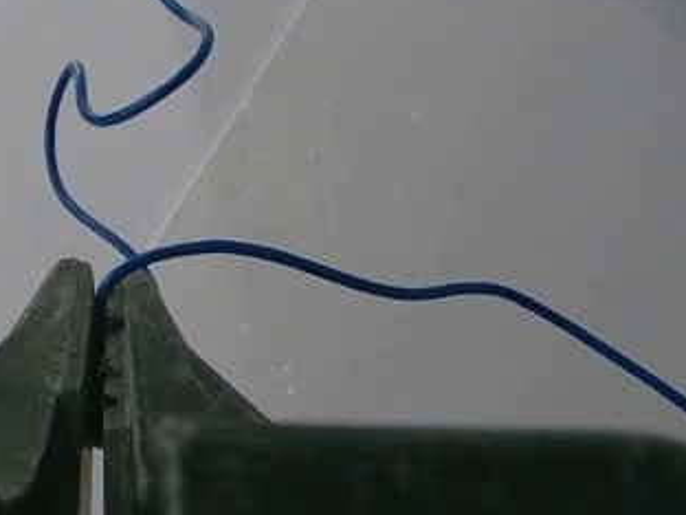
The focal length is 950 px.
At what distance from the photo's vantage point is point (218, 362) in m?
0.614

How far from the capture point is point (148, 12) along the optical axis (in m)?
0.643

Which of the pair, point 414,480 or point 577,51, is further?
point 577,51

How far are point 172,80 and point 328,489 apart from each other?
24.64 inches

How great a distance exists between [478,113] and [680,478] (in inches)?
27.21

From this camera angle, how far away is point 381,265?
0.667m

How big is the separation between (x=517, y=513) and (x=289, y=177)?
0.625m

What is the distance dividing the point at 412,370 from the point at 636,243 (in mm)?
196

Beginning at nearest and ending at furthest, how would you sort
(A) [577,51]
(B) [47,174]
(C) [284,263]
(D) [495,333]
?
(B) [47,174] < (C) [284,263] < (D) [495,333] < (A) [577,51]

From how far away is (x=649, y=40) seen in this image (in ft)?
2.552

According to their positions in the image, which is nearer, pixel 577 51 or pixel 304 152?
pixel 304 152

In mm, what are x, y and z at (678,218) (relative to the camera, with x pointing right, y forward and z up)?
(231, 753, 30)

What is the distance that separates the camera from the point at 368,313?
0.657 m

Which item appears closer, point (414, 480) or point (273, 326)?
point (414, 480)

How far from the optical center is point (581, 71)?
2.467ft

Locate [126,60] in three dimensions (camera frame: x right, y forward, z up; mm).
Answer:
(-147, 630, 134)

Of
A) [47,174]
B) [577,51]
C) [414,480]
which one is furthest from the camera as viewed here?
[577,51]

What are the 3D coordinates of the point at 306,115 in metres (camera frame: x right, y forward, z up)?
(-0.026, 0.669, 0.099)

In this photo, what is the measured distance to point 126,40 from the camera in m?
0.633

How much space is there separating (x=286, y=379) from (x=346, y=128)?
17.9 centimetres

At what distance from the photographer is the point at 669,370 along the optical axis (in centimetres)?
72.5

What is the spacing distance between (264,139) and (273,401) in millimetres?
175

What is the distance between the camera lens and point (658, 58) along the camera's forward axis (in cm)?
77.7
